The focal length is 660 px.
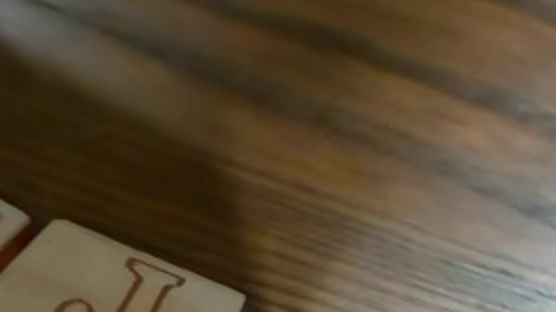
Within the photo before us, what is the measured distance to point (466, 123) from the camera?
0.263 ft

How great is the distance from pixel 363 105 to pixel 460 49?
0.01 m

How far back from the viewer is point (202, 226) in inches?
3.66

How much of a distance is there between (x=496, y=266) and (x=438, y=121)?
0.072 ft

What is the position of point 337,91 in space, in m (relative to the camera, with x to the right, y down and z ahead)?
(0.007, -0.008, 0.081)

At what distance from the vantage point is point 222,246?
3.69 inches

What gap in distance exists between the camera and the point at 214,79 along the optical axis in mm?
84

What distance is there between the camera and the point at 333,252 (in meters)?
0.09

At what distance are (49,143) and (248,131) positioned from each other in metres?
0.03

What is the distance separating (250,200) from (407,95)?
1.00 inches

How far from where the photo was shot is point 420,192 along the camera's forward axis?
0.09m

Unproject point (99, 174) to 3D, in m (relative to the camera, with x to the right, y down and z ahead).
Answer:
(-0.025, 0.003, 0.092)

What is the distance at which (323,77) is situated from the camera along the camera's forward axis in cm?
8.1

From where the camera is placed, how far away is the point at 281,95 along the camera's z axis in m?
0.08

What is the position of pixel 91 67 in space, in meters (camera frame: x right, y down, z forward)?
(-0.025, -0.012, 0.086)

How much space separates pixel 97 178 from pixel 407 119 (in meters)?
0.04

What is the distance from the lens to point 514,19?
2.94 inches
